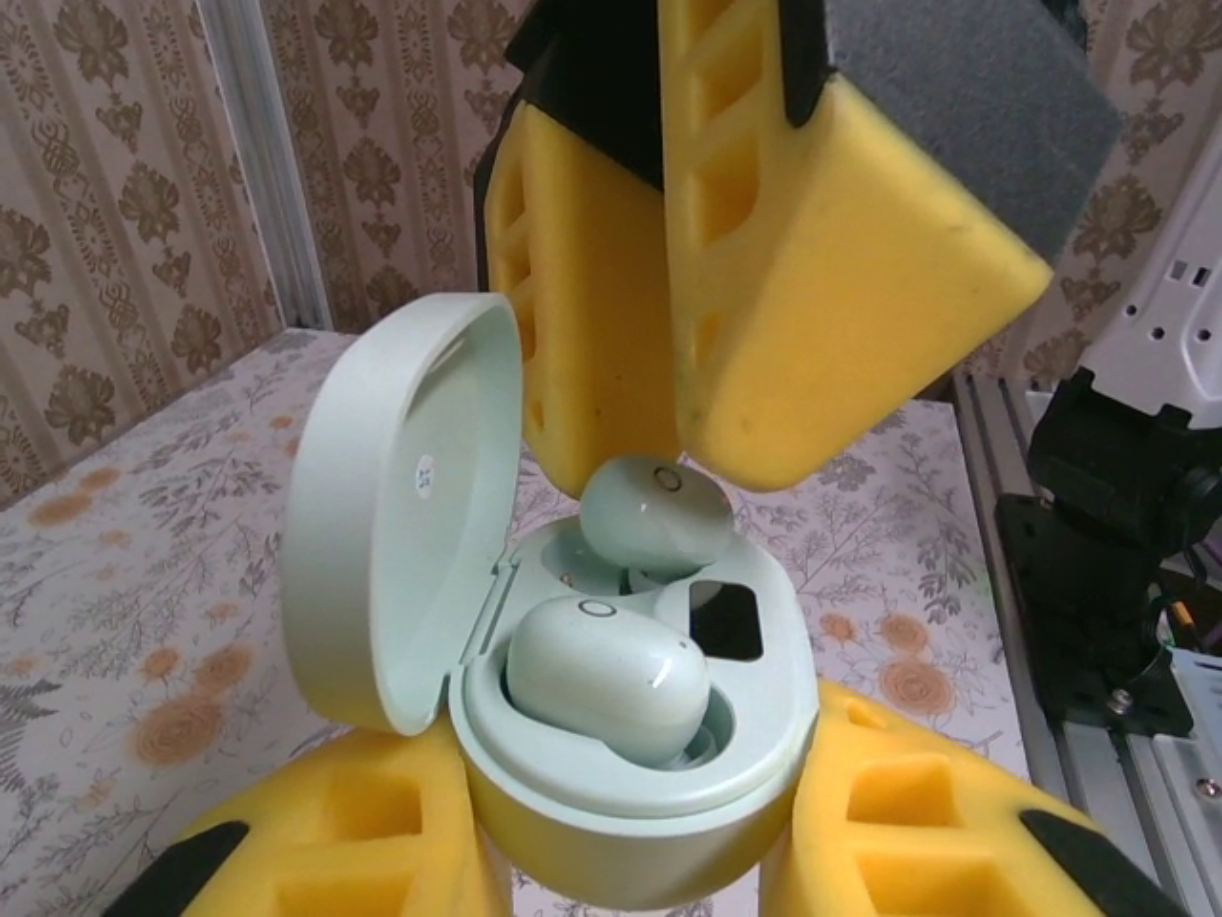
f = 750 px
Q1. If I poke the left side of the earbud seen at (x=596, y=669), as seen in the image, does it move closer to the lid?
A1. No.

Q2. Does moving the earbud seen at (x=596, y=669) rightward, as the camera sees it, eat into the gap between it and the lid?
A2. No.

